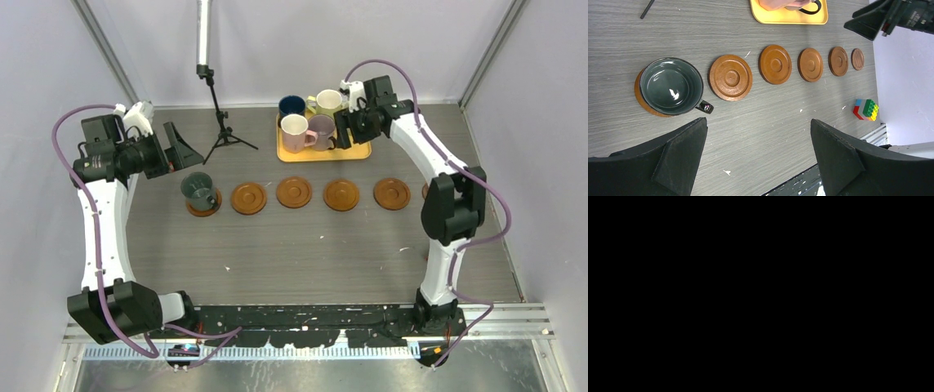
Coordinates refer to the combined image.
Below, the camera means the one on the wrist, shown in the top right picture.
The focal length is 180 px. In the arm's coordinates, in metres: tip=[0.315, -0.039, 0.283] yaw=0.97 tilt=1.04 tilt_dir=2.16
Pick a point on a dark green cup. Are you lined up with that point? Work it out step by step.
Dark green cup: pixel (671, 85)
Spot straight below the gripper: (691, 112)
Error right in the picture ≈ -0.042 m
Error up in the picture ≈ 0.054 m
Picture right, in the arm's axes = (cos(yaw), sin(yaw)) = (cos(0.97), sin(0.97)) = (0.565, 0.825)
Picture up, in the arm's axes = (-sin(yaw), cos(yaw)) = (-0.825, 0.565)
Move = error right * picture right + error up * picture up = -0.042 * (0.565, 0.825) + 0.054 * (-0.825, 0.565) = (-0.068, -0.004) m
Target = tip + move = (0.315, -0.039) + (-0.068, -0.004) = (0.247, -0.043) m
Distance to move = sqrt((-0.068)^2 + (-0.004)^2) = 0.068 m
Lined up (within 0.02 m)? 0.068 >= 0.02, so no
